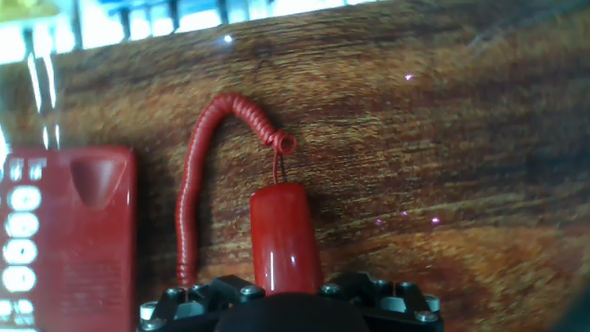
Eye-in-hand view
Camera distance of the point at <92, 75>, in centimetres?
about 33.5 centimetres
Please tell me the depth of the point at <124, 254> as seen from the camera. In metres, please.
about 0.304 metres
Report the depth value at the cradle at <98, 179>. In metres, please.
about 0.310 metres
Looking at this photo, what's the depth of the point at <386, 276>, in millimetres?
about 347 millimetres
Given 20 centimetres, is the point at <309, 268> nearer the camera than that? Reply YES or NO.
NO
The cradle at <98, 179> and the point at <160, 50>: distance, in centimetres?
about 11.1 centimetres
